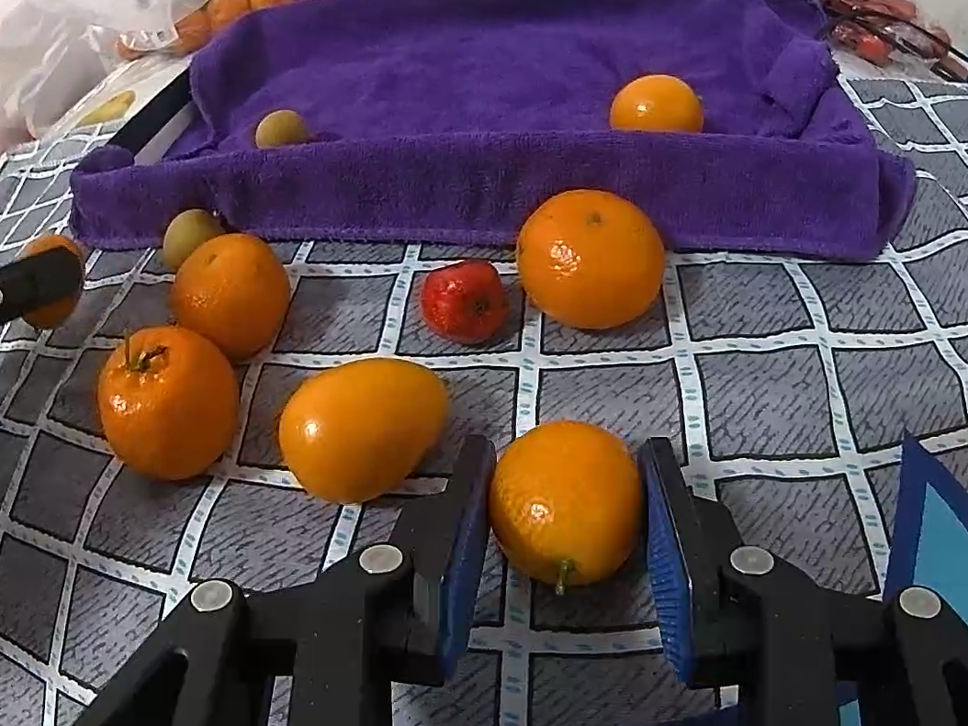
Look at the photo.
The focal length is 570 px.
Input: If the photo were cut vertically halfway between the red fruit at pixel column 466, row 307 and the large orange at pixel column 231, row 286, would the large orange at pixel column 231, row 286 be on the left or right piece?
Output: left
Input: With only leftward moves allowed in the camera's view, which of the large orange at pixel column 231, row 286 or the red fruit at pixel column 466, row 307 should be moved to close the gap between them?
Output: the red fruit
